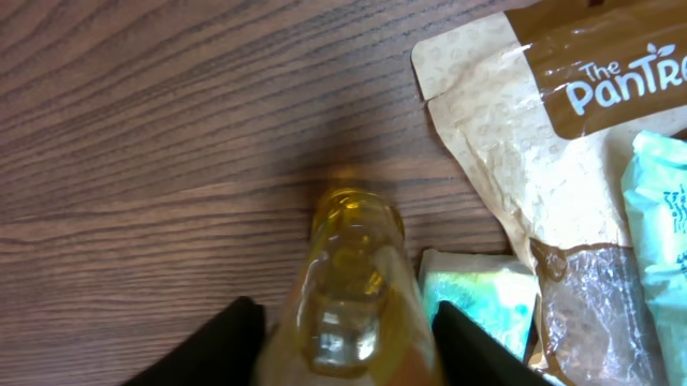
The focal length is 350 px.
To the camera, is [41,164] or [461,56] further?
[41,164]

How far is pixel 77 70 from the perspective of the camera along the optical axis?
0.176 meters

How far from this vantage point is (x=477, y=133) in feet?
0.491

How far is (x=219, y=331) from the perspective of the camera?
72 mm

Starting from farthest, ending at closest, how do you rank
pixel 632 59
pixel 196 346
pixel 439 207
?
1. pixel 439 207
2. pixel 632 59
3. pixel 196 346

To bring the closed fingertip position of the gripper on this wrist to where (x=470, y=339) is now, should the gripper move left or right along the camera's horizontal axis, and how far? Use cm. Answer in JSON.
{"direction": "right", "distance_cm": 2.7}

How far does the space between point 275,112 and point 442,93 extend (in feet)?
0.264

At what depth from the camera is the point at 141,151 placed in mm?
182

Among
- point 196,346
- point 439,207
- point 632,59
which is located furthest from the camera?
point 439,207

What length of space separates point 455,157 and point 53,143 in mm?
208

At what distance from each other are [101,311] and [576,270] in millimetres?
252

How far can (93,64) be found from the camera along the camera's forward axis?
0.573 ft

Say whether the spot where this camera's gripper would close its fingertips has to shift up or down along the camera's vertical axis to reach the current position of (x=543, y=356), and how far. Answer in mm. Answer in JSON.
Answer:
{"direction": "down", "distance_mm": 45}

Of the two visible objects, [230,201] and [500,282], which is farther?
[230,201]

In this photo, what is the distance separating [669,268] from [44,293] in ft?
1.009

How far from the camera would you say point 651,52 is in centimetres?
13.1

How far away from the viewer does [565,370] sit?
162 mm

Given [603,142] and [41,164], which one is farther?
[41,164]

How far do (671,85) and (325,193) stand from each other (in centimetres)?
14.8

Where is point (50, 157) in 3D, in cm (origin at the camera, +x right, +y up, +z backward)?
(-15.9, 2.0, -18.6)

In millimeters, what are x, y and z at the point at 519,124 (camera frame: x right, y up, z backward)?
(72, 28, -143)

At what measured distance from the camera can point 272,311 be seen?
7.74 inches

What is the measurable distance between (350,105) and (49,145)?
0.162 metres

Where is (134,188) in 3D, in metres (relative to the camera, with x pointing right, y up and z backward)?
(-0.113, 0.003, -0.187)

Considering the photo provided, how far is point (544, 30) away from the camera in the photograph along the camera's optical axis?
5.69 inches

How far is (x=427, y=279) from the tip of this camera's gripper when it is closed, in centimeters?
7.6

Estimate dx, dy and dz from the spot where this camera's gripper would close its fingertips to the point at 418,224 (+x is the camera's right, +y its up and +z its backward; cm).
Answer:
(3.9, 1.8, -8.5)
